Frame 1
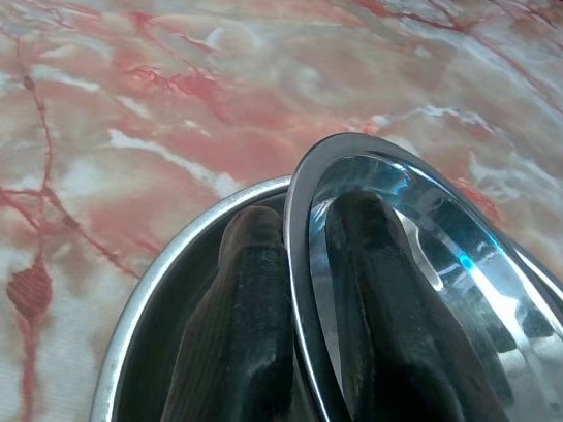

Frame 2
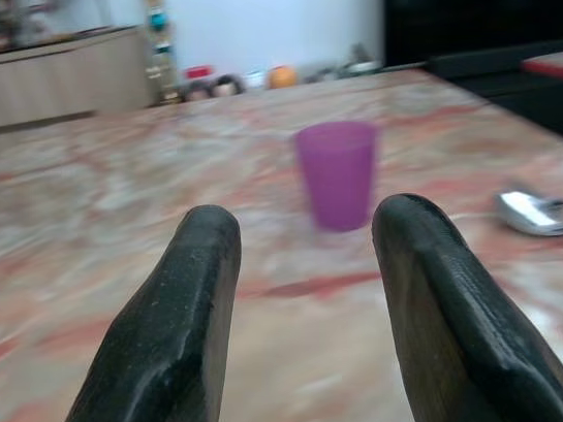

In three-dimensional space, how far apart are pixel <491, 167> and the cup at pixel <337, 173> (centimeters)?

20.1

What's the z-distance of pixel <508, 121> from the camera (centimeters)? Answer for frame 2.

55.2

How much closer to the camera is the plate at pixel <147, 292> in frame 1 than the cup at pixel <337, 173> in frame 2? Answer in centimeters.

18.1

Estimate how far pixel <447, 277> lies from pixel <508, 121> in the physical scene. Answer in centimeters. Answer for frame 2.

57.0

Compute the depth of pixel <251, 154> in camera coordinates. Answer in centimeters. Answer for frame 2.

57.9

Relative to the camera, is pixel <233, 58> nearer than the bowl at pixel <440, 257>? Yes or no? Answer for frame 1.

No.

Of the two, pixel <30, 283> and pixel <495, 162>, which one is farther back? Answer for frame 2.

pixel <495, 162>

